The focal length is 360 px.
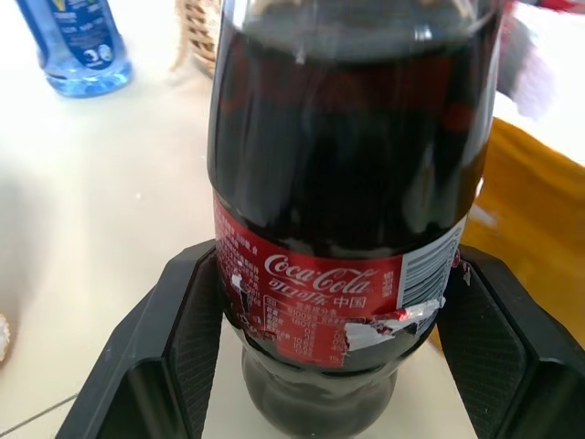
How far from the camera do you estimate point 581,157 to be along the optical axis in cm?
7.5

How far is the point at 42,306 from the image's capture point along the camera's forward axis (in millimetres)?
173

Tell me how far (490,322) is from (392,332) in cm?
1.8

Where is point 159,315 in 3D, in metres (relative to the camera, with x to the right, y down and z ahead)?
(-0.023, 0.017, 0.064)

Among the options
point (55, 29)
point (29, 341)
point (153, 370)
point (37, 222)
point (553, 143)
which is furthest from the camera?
point (55, 29)

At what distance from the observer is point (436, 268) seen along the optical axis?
64 millimetres

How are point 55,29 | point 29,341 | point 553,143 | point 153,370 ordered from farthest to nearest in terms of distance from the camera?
point 55,29
point 29,341
point 553,143
point 153,370

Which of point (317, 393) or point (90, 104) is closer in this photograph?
point (317, 393)

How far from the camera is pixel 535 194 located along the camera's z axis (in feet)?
0.267

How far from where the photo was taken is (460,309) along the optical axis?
7.7cm

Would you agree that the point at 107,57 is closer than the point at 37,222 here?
No

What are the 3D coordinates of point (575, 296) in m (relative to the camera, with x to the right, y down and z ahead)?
(0.064, 0.017, 0.080)

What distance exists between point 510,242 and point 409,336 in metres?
0.042

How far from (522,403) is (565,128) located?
63 millimetres

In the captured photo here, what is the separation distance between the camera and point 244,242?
0.062 metres

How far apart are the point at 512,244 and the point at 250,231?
0.225 ft

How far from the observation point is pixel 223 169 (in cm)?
6.1

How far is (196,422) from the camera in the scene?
68 millimetres

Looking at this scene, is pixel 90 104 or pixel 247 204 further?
pixel 90 104

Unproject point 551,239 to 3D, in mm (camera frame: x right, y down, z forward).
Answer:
(59, 4, 80)

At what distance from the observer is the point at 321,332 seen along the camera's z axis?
6.4 cm

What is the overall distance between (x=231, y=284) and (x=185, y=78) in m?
0.314

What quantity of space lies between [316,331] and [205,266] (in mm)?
27
